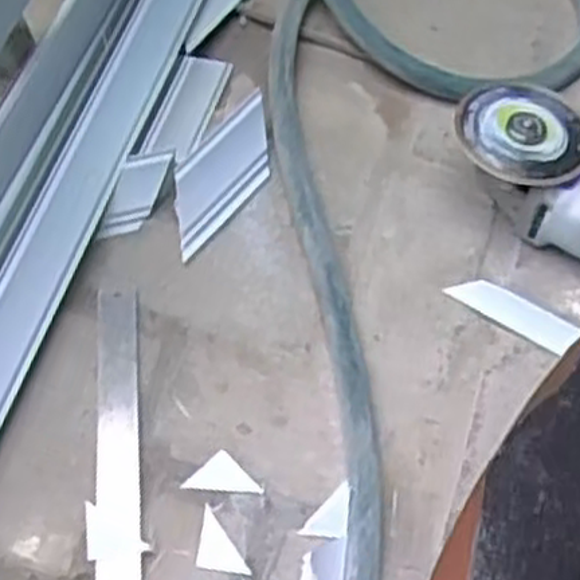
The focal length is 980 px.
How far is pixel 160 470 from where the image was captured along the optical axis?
0.67m

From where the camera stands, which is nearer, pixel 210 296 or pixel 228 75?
pixel 210 296

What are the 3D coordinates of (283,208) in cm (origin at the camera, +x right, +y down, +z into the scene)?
(-0.5, -6.5, 78.0)

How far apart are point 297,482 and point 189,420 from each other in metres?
0.09

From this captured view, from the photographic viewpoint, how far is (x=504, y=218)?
0.77 m

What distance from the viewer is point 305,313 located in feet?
2.41

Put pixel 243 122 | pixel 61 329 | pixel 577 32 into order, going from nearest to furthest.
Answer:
pixel 61 329, pixel 243 122, pixel 577 32

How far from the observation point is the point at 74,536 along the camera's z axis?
25.17 inches

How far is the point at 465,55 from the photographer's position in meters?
0.89

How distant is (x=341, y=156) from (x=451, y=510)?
1.011ft

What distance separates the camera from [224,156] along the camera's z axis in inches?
31.32

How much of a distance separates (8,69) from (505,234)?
43.1 cm

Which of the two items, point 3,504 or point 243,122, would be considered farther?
point 243,122

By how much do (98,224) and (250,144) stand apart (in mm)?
142

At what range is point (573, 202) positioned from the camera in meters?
0.72

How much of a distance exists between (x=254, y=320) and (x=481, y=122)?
0.23 metres

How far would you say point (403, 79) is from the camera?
857 mm

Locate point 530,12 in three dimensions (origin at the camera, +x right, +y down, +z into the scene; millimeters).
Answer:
(223, -257, 917)

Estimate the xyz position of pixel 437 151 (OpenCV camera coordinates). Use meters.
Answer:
(0.124, -0.117, 0.831)

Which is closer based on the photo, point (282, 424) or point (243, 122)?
point (282, 424)

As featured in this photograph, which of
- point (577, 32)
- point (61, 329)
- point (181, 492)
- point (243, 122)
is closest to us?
point (181, 492)

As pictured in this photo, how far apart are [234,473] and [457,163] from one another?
327mm

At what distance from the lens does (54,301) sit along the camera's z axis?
73.4 centimetres
